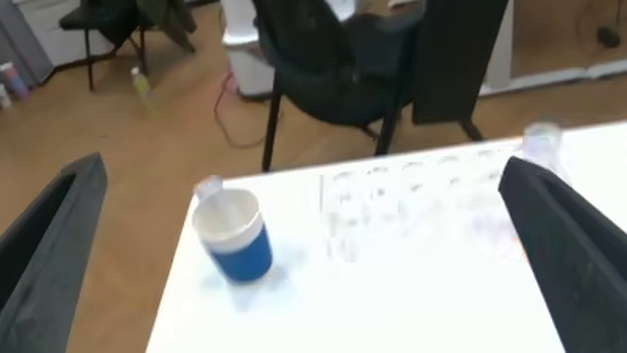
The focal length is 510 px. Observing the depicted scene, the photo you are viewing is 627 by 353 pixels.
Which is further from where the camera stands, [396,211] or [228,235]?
[396,211]

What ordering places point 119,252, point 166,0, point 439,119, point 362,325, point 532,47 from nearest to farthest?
point 362,325, point 439,119, point 119,252, point 532,47, point 166,0

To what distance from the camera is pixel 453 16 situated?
1.067 meters

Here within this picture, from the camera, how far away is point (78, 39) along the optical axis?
2.941 meters

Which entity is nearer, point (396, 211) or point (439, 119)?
point (396, 211)

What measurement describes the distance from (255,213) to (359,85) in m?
0.691

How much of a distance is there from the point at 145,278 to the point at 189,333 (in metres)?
1.132

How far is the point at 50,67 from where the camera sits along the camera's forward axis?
3.006 meters

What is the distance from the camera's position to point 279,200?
646 millimetres

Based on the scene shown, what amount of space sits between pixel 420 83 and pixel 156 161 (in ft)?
4.227

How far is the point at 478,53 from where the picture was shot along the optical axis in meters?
1.164

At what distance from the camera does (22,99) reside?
9.303 ft

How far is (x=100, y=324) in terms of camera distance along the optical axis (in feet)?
4.779

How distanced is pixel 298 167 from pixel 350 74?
0.744m

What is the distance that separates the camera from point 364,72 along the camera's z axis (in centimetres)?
114.8

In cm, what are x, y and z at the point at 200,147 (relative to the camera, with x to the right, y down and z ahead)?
(-47.3, -11.9, 206.3)

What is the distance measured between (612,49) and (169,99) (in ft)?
6.122

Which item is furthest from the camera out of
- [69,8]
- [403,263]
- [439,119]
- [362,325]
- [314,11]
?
[69,8]

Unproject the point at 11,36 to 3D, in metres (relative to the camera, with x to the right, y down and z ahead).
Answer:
(-1.732, -0.804, 2.745)

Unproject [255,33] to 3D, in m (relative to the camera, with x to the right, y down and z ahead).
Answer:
(-0.247, -0.590, 2.092)

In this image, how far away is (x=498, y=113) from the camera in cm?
182.5

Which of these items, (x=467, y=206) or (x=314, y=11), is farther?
(x=314, y=11)

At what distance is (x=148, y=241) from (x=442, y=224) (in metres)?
1.359
